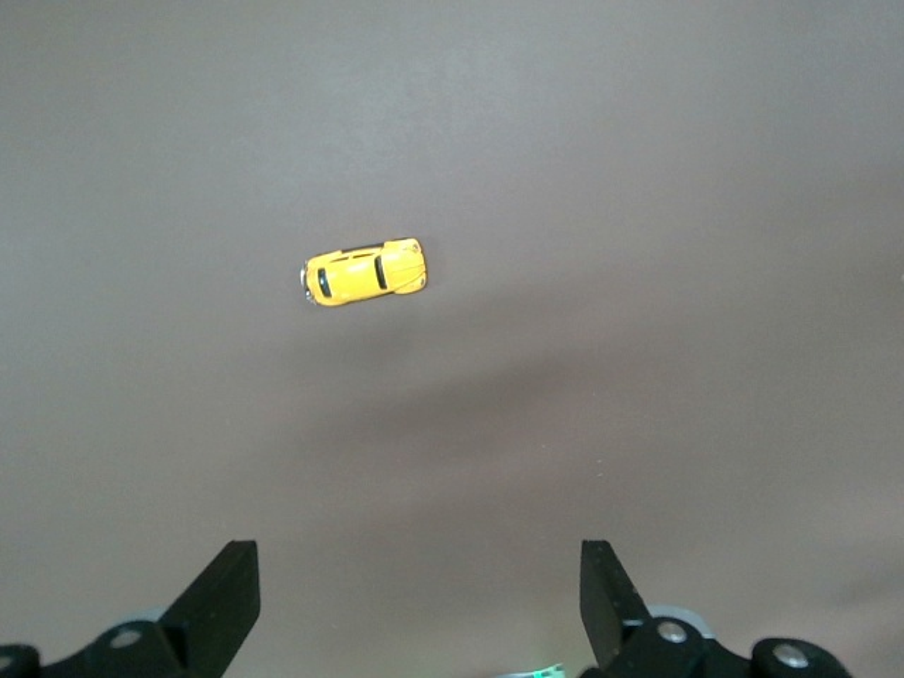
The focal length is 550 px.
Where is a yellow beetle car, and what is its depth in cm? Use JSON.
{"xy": [343, 276], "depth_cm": 46.7}
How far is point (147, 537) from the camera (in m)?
0.561
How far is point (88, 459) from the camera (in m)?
0.535
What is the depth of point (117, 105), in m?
0.452
